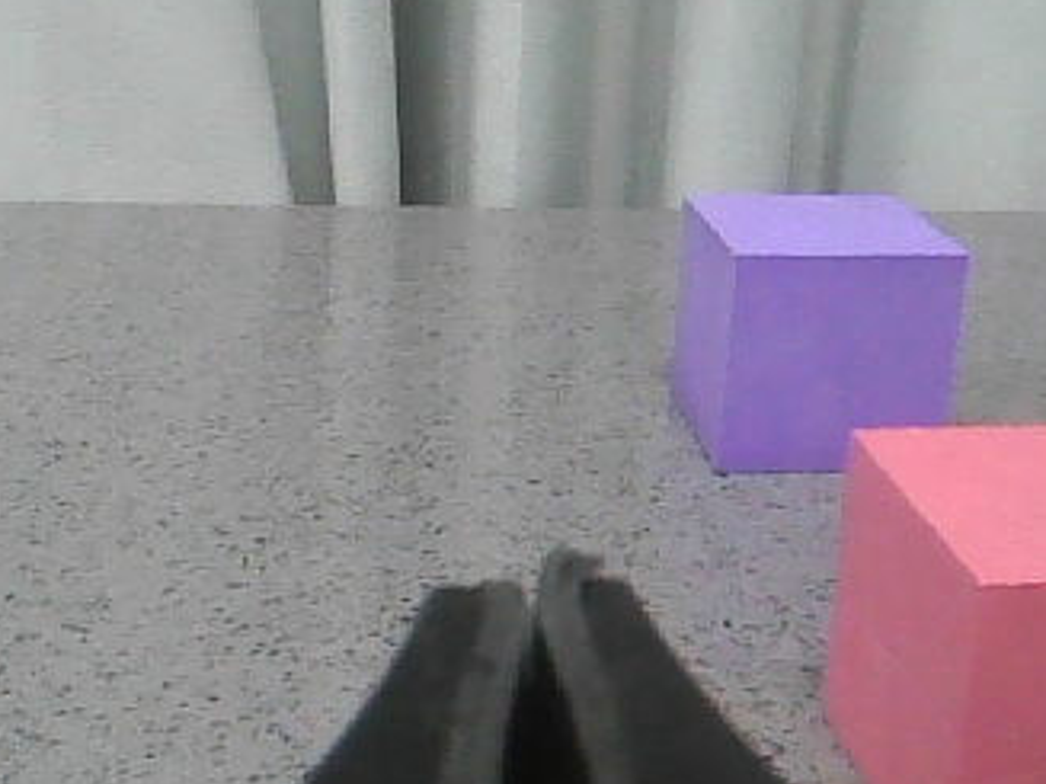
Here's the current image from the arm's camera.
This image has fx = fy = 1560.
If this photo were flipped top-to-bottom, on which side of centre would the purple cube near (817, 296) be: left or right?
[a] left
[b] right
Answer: b
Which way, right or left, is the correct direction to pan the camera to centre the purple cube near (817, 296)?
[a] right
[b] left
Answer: a
